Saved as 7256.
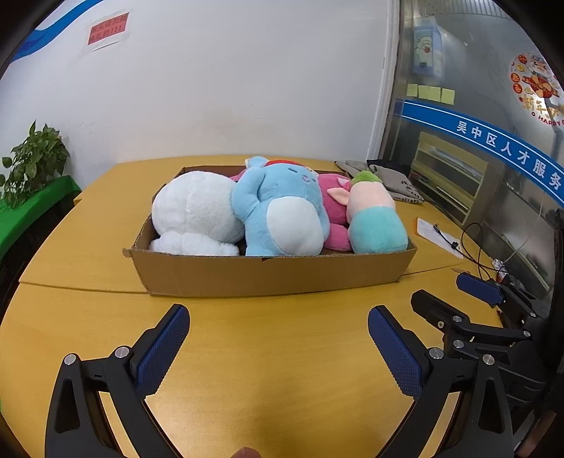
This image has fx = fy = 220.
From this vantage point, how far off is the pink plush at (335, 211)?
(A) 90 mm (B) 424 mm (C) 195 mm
(B) 424 mm
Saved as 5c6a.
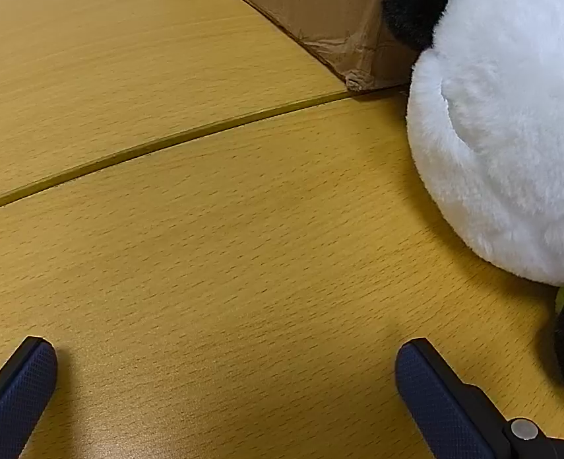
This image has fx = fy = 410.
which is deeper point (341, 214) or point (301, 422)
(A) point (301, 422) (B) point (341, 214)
(B) point (341, 214)
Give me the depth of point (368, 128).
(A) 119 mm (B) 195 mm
(B) 195 mm
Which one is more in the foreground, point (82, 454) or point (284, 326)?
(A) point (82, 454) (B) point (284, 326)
(A) point (82, 454)
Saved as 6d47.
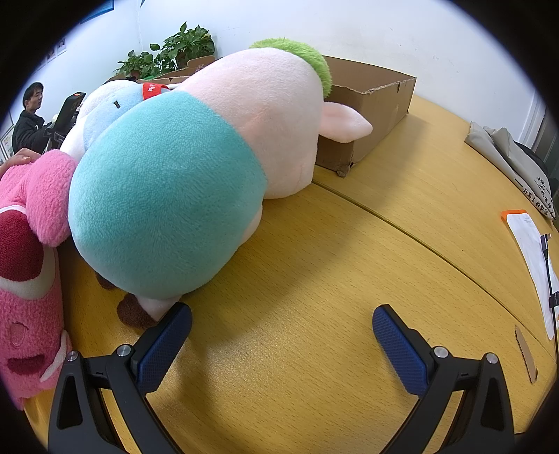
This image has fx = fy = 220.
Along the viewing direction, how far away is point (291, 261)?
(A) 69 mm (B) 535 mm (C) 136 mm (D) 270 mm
(C) 136 mm
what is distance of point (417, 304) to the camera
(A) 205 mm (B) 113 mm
(B) 113 mm
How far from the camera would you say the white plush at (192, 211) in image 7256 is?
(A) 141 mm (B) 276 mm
(B) 276 mm
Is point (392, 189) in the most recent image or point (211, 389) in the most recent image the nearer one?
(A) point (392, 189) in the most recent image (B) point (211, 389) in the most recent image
(B) point (211, 389) in the most recent image
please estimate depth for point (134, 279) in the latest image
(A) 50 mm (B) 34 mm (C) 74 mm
(C) 74 mm
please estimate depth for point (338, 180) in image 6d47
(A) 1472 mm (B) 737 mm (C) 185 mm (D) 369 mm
(C) 185 mm
